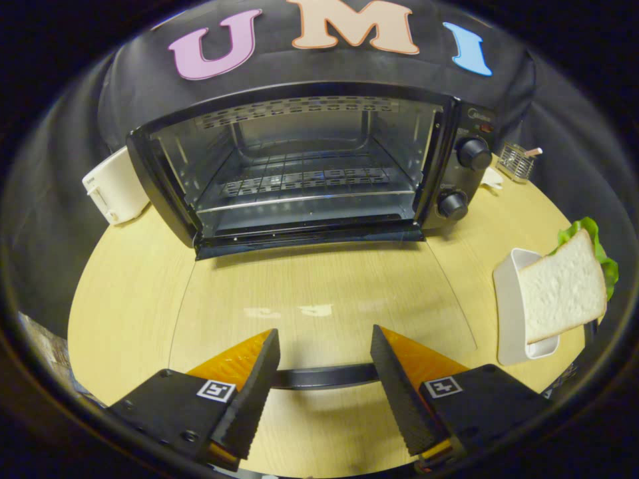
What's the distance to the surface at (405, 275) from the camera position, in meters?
Approximately 0.220 m.
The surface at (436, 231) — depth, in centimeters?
Approximately 26.8 cm.
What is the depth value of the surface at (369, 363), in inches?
Approximately 5.8 in.
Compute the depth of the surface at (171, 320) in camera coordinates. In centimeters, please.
Approximately 18.7 cm.
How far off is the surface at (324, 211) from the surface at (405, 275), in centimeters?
Approximately 12.6 cm.
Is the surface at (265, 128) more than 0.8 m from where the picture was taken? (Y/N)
N.
